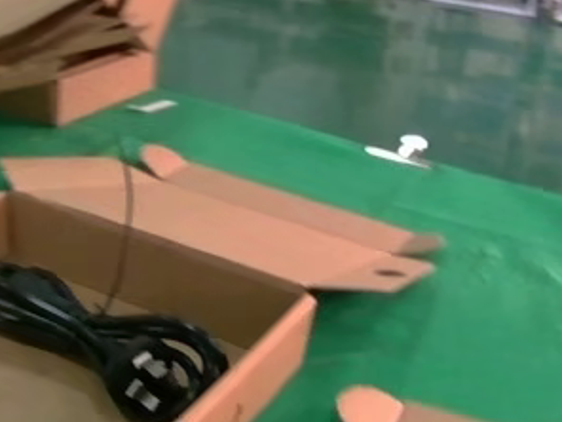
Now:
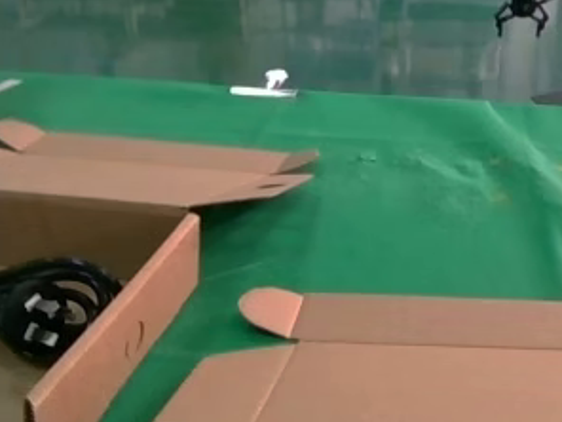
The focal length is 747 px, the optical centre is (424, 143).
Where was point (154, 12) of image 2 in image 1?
[306, 34]
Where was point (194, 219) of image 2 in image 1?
[310, 302]
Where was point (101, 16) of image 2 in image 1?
[258, 30]
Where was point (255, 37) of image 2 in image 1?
[395, 75]
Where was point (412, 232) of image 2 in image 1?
[527, 353]
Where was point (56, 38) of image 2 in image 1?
[214, 45]
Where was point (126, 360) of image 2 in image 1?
out of view
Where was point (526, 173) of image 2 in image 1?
out of view
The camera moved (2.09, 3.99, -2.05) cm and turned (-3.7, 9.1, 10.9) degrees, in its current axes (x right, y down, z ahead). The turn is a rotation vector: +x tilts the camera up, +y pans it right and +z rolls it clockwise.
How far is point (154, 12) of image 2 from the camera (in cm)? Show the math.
In image 1: (306, 34)
Lens distortion: small
Without the rotation = (306, 34) rotated by (3.7, -9.1, -10.9) degrees = (154, 16)
Shift in y = 16 - 12 = 4 px, too small to triangulate
Estimated depth ≈ 436.0 cm
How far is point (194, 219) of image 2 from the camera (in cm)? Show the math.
In image 1: (310, 302)
Lens distortion: small
Without the rotation = (310, 302) rotated by (3.7, -9.1, -10.9) degrees = (216, 287)
Shift in y = 287 - 219 = 68 px
Pixels from centre = 287 - 143 = 144 px
Depth = (focal length * move down - pixels from centre * move ahead) / shift = (747 * 3.99 - 144 * (-2.05)) / 68 = (2980.53 - (-295.2)) / 68 = 3275.73 / 68 = 48.2 cm
